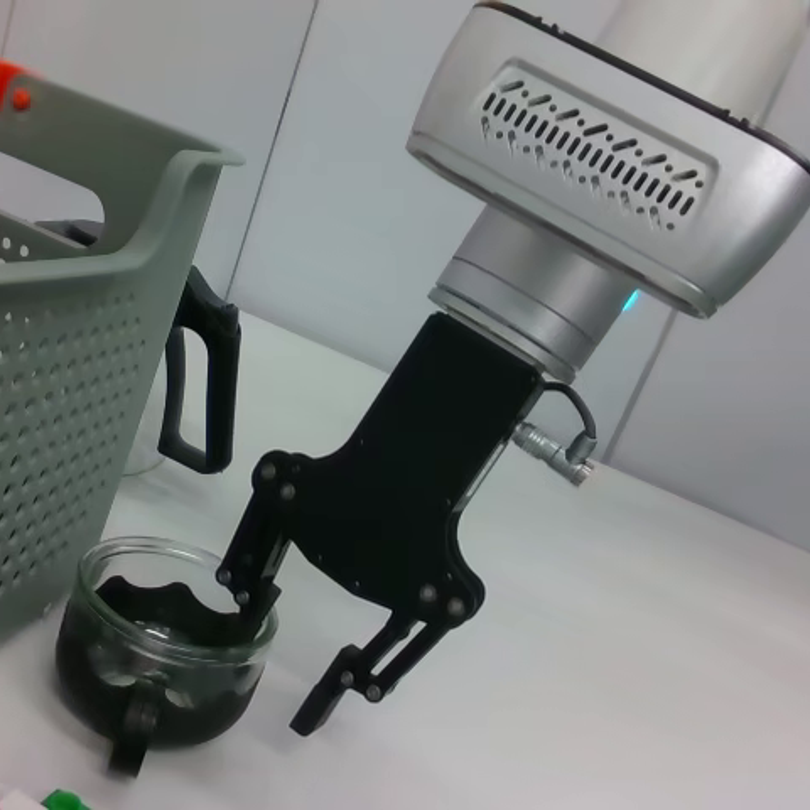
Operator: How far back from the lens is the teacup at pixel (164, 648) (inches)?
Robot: roughly 13.7 in
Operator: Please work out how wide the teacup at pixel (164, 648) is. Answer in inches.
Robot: roughly 2.8 in
